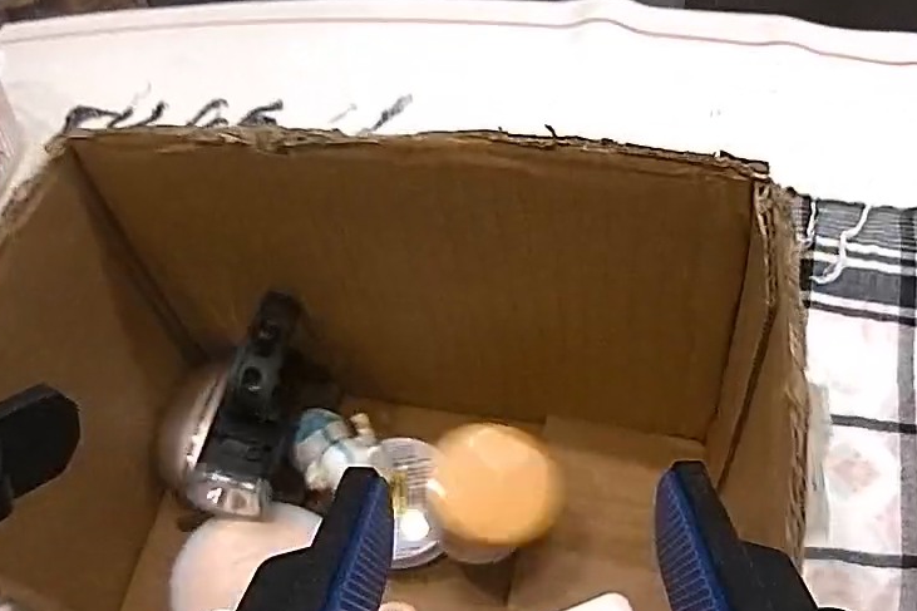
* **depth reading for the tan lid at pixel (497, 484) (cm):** 23.5
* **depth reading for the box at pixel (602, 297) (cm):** 23.7
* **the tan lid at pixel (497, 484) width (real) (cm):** 4.0
